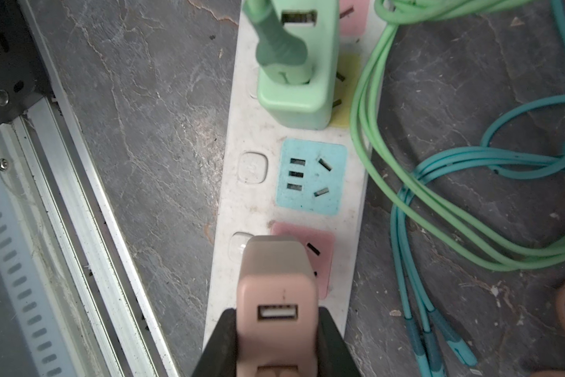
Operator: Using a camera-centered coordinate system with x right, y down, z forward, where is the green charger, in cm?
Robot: (0.7, -3.0, 8.6)
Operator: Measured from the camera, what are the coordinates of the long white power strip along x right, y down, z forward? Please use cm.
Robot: (-2.4, 0.2, 14.4)
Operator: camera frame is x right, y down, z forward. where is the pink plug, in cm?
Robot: (-0.1, 2.7, 8.3)
